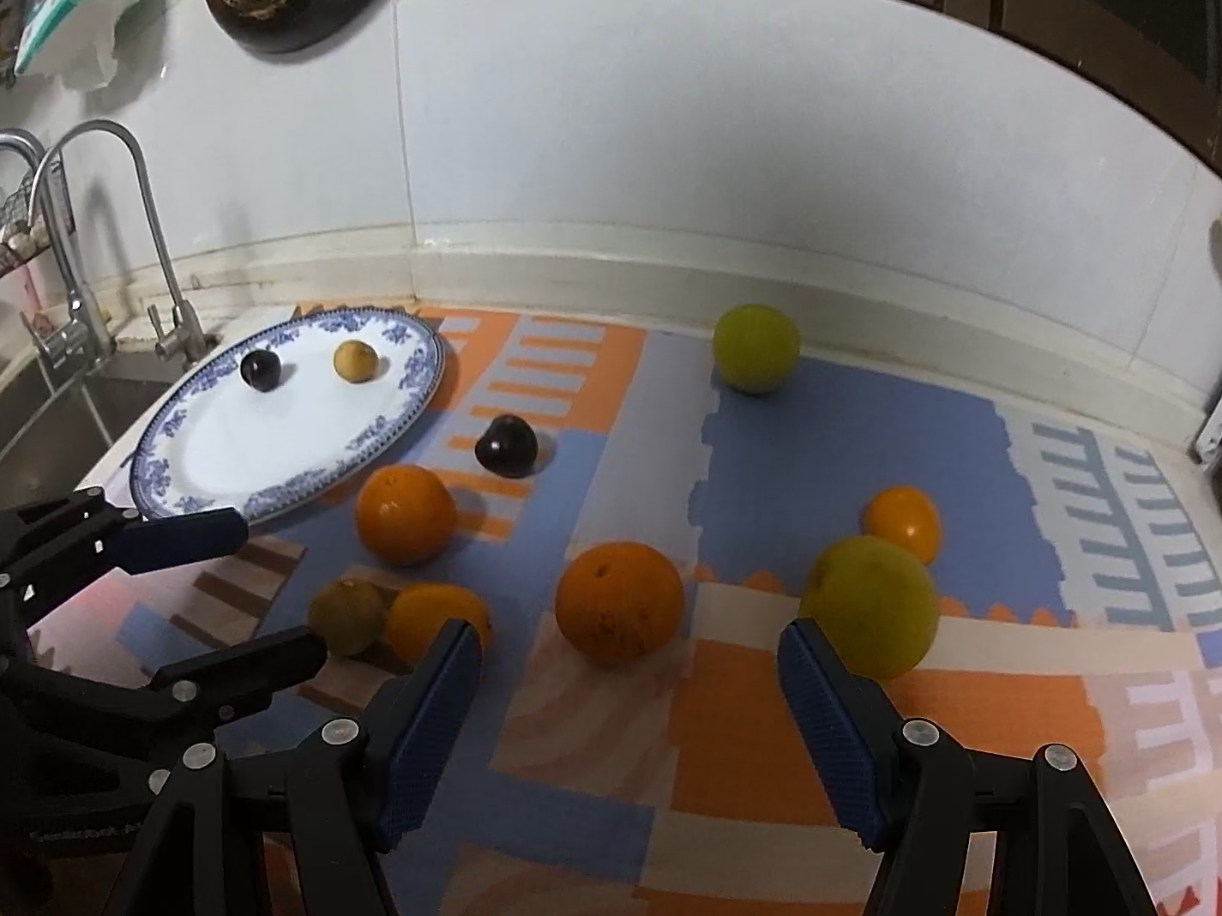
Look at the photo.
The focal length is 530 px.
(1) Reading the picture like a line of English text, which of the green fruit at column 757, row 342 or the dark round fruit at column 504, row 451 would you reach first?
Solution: the dark round fruit
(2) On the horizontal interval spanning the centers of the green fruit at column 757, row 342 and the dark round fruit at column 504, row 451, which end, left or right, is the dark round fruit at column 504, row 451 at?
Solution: left
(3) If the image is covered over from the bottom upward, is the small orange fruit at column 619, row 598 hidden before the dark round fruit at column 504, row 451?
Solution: yes
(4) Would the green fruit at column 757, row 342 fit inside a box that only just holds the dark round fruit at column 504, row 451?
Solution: no
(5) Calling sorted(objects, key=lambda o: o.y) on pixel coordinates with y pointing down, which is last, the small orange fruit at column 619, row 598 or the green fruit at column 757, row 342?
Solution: the small orange fruit
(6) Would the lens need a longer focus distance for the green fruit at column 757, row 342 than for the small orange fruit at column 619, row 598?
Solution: yes
